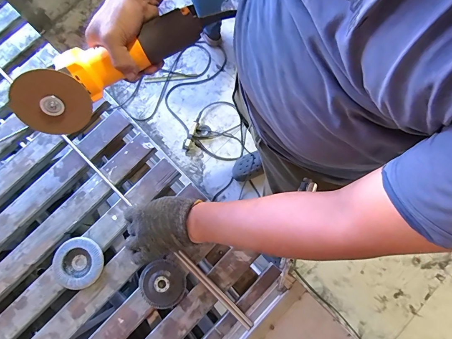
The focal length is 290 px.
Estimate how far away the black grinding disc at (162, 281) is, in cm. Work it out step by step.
Edges: (162, 259), (162, 309)
Real span ≈ 9.6 cm
Span in the image = 309 - 259 = 50 px
Distance from the camera = focal length × real span / span in the image = 290 × 9.6 / 50 = 55.7 cm
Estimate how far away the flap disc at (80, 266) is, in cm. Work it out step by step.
Edges: (78, 236), (78, 290)
Real span ≈ 10.3 cm
Span in the image = 290 - 236 = 54 px
Distance from the camera = focal length × real span / span in the image = 290 × 10.3 / 54 = 55.3 cm
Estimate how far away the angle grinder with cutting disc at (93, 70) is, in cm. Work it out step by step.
Edges: (21, 121), (236, 10)
Real span ≈ 34.8 cm
Span in the image = √((236 - 21)² + (121 - 10)²) = 242 px
Distance from the camera = focal length × real span / span in the image = 290 × 34.8 / 242 = 41.7 cm
